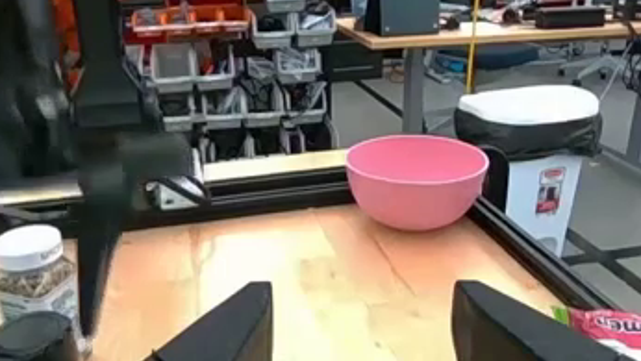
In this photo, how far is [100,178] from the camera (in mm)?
287

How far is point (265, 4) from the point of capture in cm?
216.9

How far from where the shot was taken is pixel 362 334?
47.5cm

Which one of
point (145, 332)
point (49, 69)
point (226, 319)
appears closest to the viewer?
point (226, 319)

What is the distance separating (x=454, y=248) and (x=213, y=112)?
1.794 meters

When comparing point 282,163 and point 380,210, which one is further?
point 282,163

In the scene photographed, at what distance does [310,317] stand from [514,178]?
155.8 cm

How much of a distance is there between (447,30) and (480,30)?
0.404ft

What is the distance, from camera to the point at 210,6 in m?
2.191

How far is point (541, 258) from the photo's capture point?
0.546m

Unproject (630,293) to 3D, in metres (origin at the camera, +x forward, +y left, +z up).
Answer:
(2.008, -1.031, -0.377)

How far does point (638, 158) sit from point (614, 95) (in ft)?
3.213

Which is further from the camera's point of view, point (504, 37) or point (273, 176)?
point (504, 37)

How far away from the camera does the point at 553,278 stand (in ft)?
1.714

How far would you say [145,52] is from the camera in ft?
7.170

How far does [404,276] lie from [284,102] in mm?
1807

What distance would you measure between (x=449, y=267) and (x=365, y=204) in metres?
0.112

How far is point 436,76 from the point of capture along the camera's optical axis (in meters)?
3.624

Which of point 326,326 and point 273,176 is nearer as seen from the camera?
point 326,326

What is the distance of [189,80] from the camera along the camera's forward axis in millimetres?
2185

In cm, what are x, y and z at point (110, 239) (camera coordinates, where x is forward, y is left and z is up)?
(30.2, 10.7, -3.0)

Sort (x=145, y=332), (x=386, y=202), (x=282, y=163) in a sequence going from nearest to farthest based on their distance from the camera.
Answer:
(x=145, y=332), (x=386, y=202), (x=282, y=163)

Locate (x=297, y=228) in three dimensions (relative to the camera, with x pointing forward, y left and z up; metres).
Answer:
(0.654, 0.026, -0.053)
